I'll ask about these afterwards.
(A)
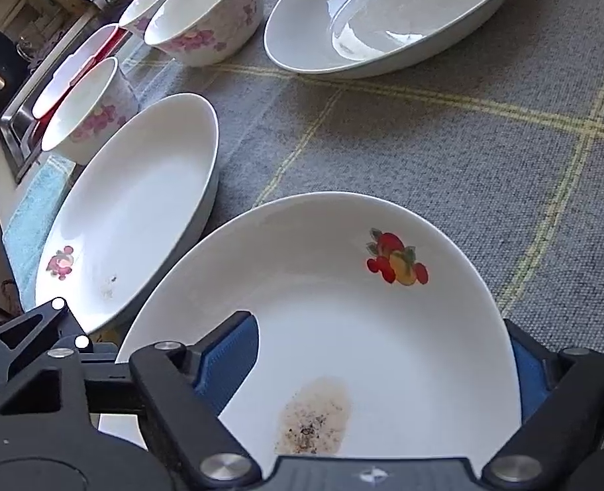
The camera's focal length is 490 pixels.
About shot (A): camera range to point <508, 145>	193 millimetres
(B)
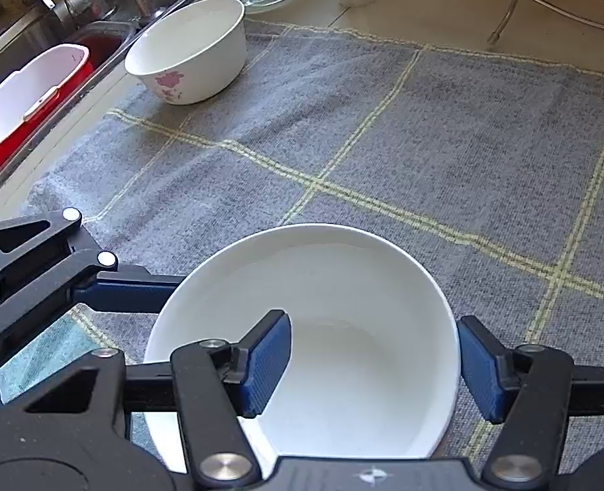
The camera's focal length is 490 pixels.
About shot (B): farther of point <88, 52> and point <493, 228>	Point <88, 52>
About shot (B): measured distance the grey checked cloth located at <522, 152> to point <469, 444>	170 millimetres
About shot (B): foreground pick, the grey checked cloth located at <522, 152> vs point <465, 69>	The grey checked cloth located at <522, 152>
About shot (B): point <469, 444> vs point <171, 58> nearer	Point <469, 444>
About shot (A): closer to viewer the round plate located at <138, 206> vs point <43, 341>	Point <43, 341>
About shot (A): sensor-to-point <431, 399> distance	138 millimetres
